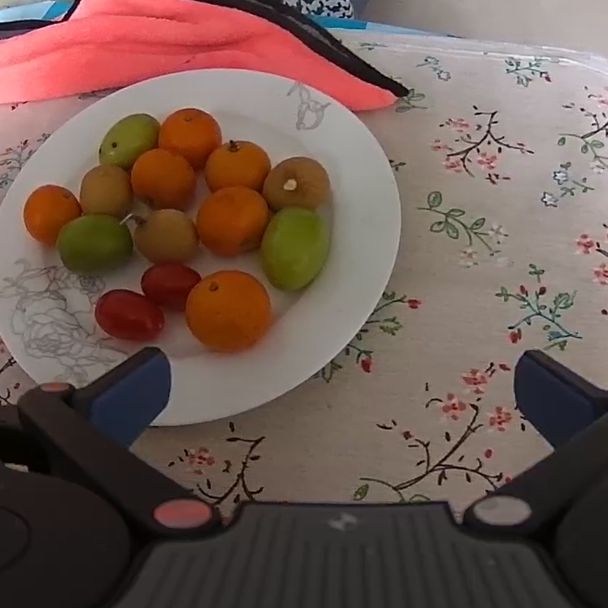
When the brown kiwi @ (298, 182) is moved to the white plate @ (43, 307), does it go right or left in the photo?
left
I'm curious, is the brown kiwi narrower than 0.01 m?
no
Assuming the white plate @ (43, 307) stays put, should the brown kiwi be carried down or up in the picture to reach it?
down
